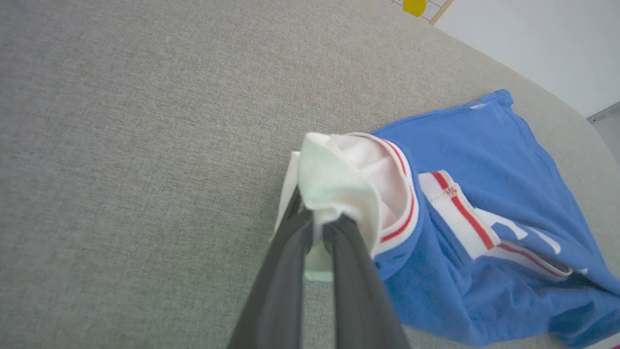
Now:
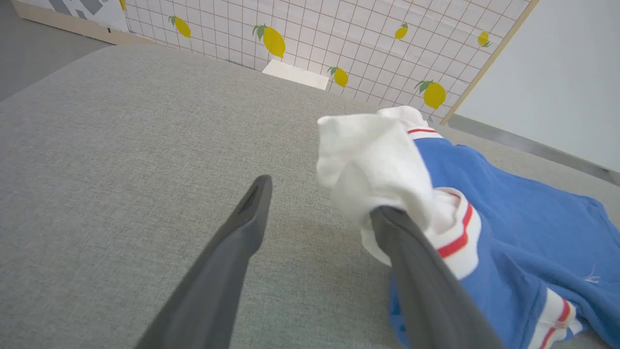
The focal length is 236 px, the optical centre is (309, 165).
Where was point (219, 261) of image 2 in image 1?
on the gripper
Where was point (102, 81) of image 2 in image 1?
out of view
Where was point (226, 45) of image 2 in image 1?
out of view
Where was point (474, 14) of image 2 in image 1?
out of view
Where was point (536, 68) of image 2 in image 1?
out of view
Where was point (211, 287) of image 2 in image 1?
on the gripper
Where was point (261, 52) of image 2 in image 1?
out of view
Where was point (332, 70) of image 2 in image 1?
out of view
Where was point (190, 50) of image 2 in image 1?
out of view
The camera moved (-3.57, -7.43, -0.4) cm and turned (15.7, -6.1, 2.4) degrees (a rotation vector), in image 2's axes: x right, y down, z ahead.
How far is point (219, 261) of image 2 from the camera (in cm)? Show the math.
Same point in image 1: it moves with the camera, so can't triangulate
Depth by eye ≈ 6.7 cm
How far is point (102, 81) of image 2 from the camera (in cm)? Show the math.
Same point in image 1: out of view, so can't triangulate
Depth by eye ≈ 28.0 cm
